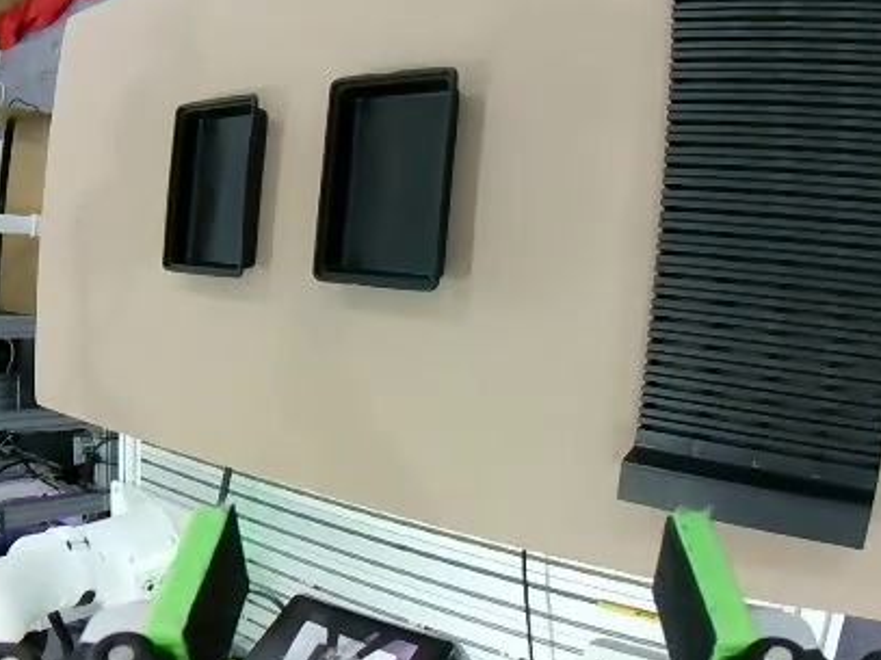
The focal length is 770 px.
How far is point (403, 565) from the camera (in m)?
0.856
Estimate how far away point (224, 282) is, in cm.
82.5
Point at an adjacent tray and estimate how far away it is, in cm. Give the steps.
Location: (392, 124)
Endpoints: (377, 286), (396, 75)
Span in pixels = sqrt((396 - 377)^2 + (286 - 75)^2) = 212 px
True span: about 19.1 cm
Distance from the camera = focal length * true span / span in pixels = 770 * 19.1 / 212 = 69.4 cm
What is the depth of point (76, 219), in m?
1.002
